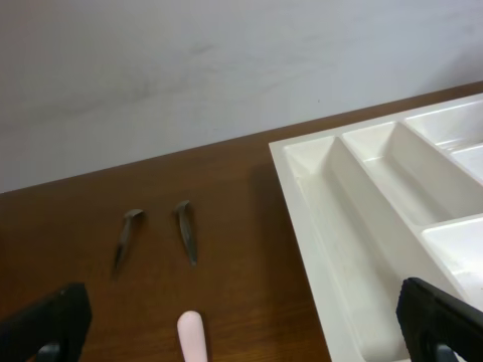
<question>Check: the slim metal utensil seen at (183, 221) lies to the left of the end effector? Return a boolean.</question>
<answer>True</answer>
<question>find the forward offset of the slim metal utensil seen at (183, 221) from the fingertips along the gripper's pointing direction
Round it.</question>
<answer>0.29 m.</answer>
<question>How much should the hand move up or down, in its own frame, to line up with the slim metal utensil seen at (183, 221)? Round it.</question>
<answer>Down by 0.16 m.</answer>
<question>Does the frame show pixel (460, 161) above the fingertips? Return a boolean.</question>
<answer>True.</answer>
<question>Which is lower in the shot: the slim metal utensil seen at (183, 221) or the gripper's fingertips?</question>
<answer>The gripper's fingertips.</answer>
